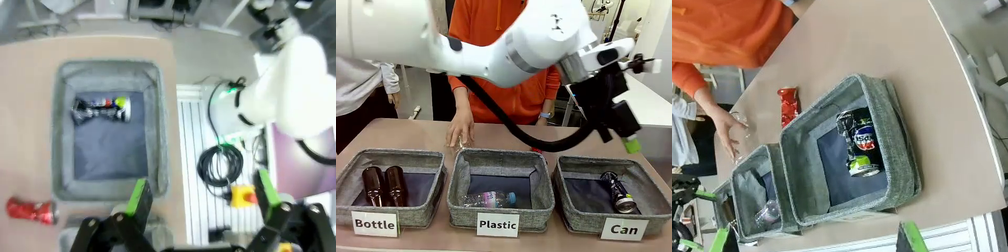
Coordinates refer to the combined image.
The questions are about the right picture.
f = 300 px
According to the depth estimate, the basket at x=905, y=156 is 18.3 inches from the camera.
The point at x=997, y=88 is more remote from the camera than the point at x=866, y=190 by 20.5 inches.
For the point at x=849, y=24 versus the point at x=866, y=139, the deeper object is the point at x=849, y=24.
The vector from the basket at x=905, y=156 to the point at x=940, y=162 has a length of 2.4 inches.
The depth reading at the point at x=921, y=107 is 19.4 inches.
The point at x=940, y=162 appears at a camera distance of 18.1 inches.
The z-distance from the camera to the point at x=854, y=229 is 23.7 inches.
